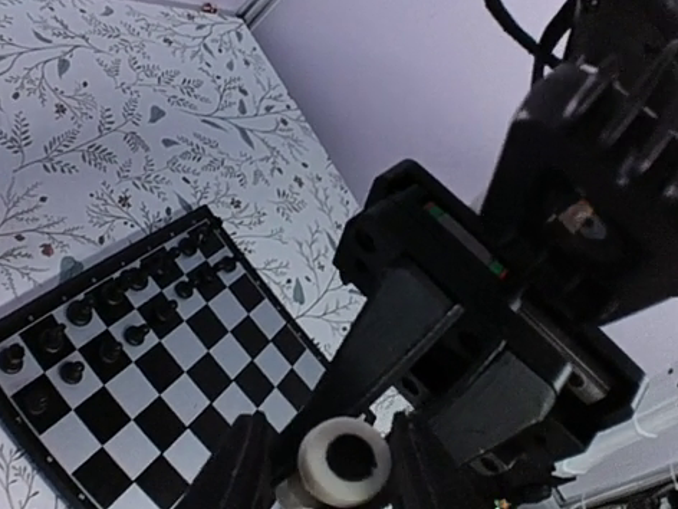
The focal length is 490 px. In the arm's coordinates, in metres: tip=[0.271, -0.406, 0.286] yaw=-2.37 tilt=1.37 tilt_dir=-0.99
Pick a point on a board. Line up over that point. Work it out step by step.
Board: at (121, 437)
Spot straight below the gripper: (326, 435)
Offset right in the image ≈ 0.045 m, ignoring height (the point only appears left of the landing spot because of the viewpoint)
Offset up in the image ≈ 0.064 m
Image right, in the arm's axes = (cos(yaw), sin(yaw)) = (cos(-2.37), sin(-2.37)) = (-0.717, -0.697)
Image up, in the arm's axes = (-sin(yaw), cos(yaw)) = (0.697, -0.717)
Move = offset right · image right + offset up · image up = 0.045 · (-0.717, -0.697) + 0.064 · (0.697, -0.717) = (0.012, -0.077) m
Goal = tip + move = (0.271, -0.406) + (0.012, -0.077) = (0.283, -0.483) m
Length of the move = √(0.012² + (-0.077)²) = 0.078 m
Lined up before the move (within 0.02 m)? 0.078 ≥ 0.02, so no
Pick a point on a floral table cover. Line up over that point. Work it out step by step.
Floral table cover: at (50, 124)
Spot straight below the gripper: (326, 435)
Offset right in the image ≈ -0.105 m
Offset up in the image ≈ 0.305 m
Image right, in the arm's axes = (cos(yaw), sin(yaw)) = (cos(-2.37), sin(-2.37)) = (-0.717, -0.697)
Image up, in the arm's axes = (-sin(yaw), cos(yaw)) = (0.697, -0.717)
Move = offset right · image right + offset up · image up = -0.105 · (-0.717, -0.697) + 0.305 · (0.697, -0.717) = (0.288, -0.146) m
Goal = tip + move = (0.271, -0.406) + (0.288, -0.146) = (0.559, -0.552) m
Length of the move = √(0.288² + (-0.146)²) = 0.323 m
Lined up before the move (within 0.02 m)? 0.323 ≥ 0.02, so no
